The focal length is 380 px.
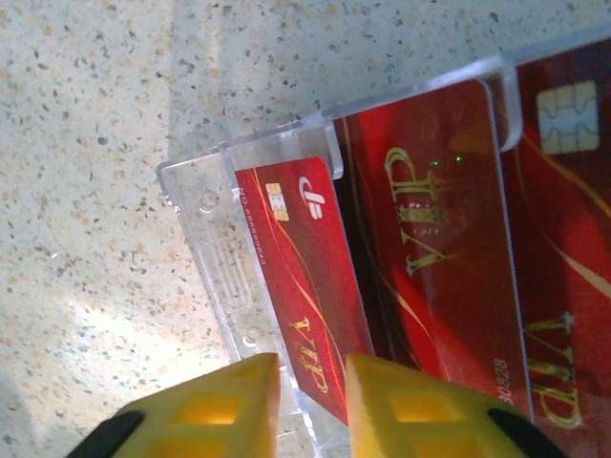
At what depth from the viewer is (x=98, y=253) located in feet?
0.50

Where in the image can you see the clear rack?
(205, 223)

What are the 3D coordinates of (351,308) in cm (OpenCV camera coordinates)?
(1.1, 1.9, 9.4)

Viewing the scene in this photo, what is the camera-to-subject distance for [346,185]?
93 millimetres

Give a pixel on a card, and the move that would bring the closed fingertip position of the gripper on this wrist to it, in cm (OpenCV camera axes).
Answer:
[304, 276], offset (-0.2, -2.2, 1.5)

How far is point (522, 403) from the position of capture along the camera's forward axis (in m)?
0.07

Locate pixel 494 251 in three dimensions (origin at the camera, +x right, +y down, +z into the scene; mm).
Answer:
(34, 3, 68)

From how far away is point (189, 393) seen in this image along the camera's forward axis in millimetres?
71

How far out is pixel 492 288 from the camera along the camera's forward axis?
7.1 centimetres

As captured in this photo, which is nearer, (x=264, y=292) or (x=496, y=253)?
(x=496, y=253)

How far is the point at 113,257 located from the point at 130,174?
3.5 cm

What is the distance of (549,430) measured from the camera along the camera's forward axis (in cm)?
8.4

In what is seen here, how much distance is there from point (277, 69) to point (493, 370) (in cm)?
12.2

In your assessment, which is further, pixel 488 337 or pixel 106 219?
pixel 106 219

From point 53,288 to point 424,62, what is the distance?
17.6cm

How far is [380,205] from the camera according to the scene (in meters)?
0.09

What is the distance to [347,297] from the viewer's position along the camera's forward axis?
0.308ft

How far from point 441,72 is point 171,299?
145 mm
